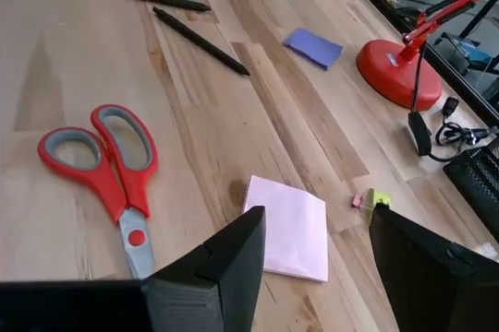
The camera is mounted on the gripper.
Q1. To get to the scissors at 124,202, what vertical direction in the photo does the pen at 164,17 need to move in?
A1. Down

Q2. To bring the pen at 164,17 into line with the stationary gripper, toward which side of the picture should it be moved?
A2. Right

Q3. From the camera's view, does the gripper sit left or right of the scissors at 124,202?
A3. Right

Q4. Using the scissors at 124,202 as the baseline, is the pen at 164,17 closer to the camera or farther from it?
A4. Farther

